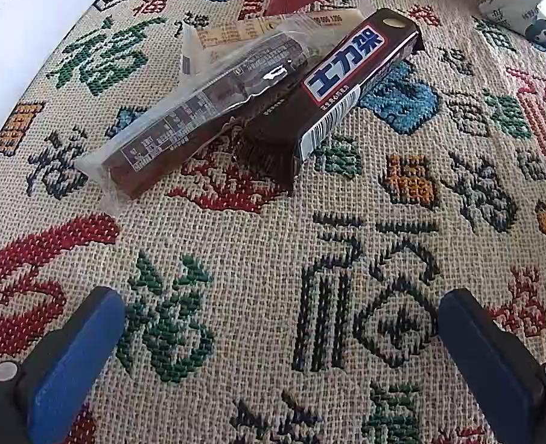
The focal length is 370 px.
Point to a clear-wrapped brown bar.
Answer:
[203,113]

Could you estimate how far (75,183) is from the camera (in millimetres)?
137

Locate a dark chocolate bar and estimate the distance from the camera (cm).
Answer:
(353, 83), 13.2 cm

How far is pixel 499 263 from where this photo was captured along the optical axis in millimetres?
122

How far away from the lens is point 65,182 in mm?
137

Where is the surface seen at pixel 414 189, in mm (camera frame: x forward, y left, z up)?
(137, -55, 12)

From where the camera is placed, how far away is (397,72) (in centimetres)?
16.9

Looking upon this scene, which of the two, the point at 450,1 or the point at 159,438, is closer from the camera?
the point at 159,438

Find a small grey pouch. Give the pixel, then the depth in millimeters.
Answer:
[525, 14], 180 millimeters

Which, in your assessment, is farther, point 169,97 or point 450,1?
point 450,1

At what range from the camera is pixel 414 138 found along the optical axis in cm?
14.8

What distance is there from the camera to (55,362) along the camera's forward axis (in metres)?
0.072

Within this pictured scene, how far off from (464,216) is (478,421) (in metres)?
0.077

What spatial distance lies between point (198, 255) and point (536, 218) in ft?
0.448

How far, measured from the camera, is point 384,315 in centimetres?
11.5

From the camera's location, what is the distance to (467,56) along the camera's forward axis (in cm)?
18.0

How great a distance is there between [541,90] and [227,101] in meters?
0.186

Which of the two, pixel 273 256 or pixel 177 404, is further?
pixel 273 256

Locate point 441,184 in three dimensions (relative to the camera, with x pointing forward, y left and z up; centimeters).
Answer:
(13.7, -6.7, 1.4)

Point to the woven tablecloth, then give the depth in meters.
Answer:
(396, 228), 0.130 meters
